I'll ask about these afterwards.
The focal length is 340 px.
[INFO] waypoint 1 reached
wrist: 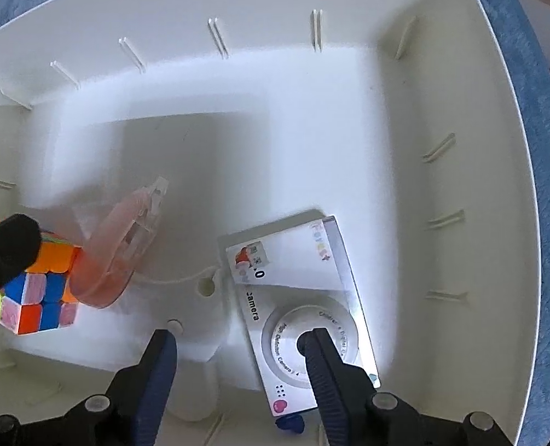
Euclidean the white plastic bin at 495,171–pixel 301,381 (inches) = 4.7
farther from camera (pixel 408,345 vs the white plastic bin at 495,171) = pixel 408,345
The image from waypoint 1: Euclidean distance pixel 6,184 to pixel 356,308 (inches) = 9.8
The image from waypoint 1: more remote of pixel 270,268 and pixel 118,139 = pixel 118,139
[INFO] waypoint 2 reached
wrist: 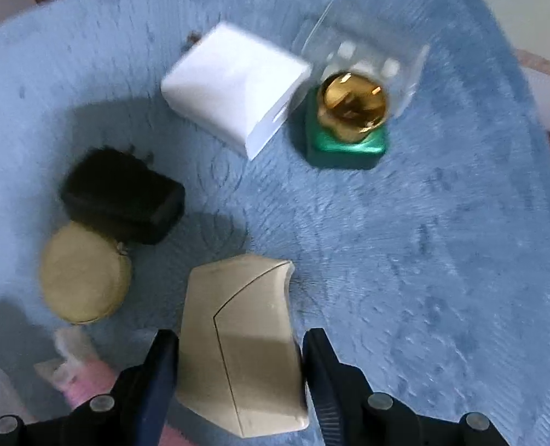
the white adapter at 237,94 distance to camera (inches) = 5.2
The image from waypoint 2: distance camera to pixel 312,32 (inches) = 6.7
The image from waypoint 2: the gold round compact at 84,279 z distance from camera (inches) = 4.9
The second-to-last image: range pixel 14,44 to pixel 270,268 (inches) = 8.1
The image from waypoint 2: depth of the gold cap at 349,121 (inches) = 5.0
